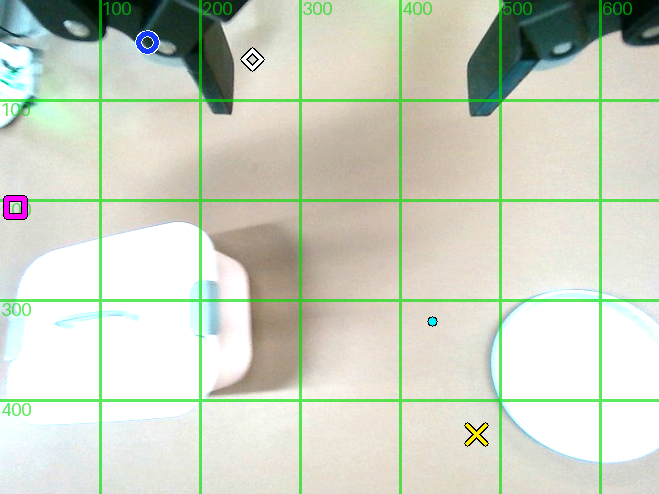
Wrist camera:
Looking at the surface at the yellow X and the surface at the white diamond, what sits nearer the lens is the surface at the yellow X.
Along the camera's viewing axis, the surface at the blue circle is 0.103 meters out.
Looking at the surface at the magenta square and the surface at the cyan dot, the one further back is the surface at the magenta square.
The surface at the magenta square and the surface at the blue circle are 0.992 meters apart.
